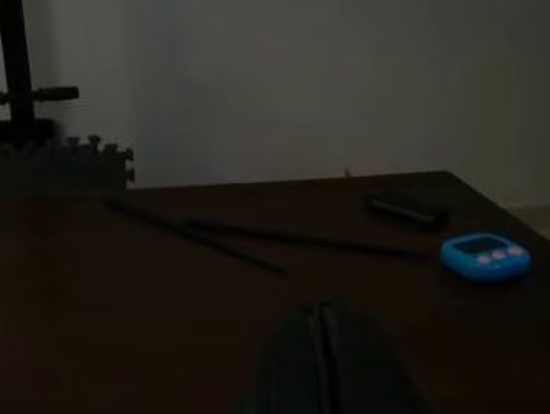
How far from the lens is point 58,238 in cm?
60.2

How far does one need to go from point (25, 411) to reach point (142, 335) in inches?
3.93

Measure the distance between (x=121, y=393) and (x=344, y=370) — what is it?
1.123 ft

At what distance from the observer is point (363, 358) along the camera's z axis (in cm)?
8.5

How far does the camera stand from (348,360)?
0.276 ft

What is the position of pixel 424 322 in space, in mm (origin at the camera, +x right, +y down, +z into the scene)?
(106, 83, 490)

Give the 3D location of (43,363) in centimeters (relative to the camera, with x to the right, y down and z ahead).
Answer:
(-14.7, 10.0, 42.2)

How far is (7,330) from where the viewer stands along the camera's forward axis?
45.7 centimetres

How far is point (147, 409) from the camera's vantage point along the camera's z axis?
15.09 inches

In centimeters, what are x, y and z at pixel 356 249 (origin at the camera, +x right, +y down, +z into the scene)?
(7.1, 3.8, 59.7)

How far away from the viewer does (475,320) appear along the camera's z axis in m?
0.49

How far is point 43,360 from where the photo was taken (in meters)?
0.43

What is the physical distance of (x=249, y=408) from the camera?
0.268 feet

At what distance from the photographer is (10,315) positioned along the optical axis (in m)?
0.48
